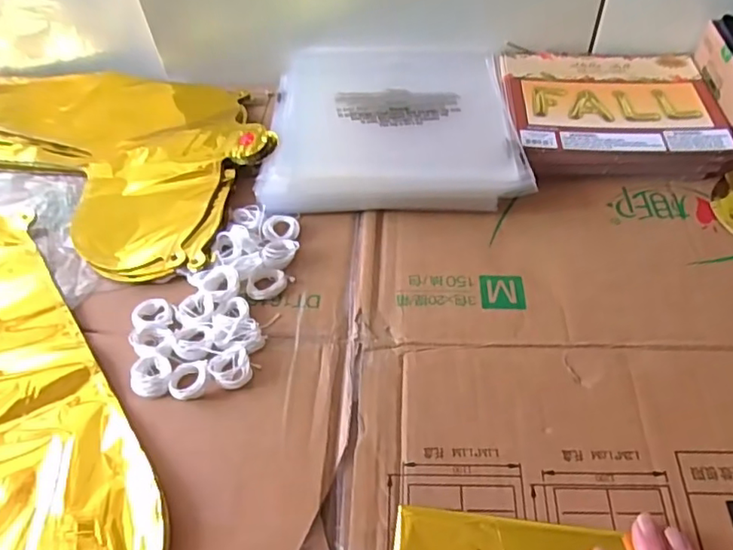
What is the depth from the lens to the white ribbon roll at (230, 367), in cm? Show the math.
Edge pixels: (213, 378), (249, 357)
Physical size across the view ≈ 2.8 cm
Size in pixels = √((249 - 213)² + (378 - 357)²) = 42 px
Focal length ≈ 580 px
Distance from the camera = focal length × physical size / size in pixels = 580 × 2.8 / 42 = 38.7 cm
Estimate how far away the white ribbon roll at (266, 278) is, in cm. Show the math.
Edge pixels: (245, 284), (288, 284)
Physical size across the view ≈ 3.2 cm
Size in pixels = 288 - 245 = 43 px
Distance from the camera = focal length × physical size / size in pixels = 580 × 3.2 / 43 = 43.2 cm
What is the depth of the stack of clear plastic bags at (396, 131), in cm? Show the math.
Edge pixels: (254, 185), (535, 180)
Physical size across the view ≈ 26.7 cm
Size in pixels = √((535 - 254)² + (185 - 180)²) = 281 px
Distance from the camera = focal length × physical size / size in pixels = 580 × 26.7 / 281 = 55.1 cm
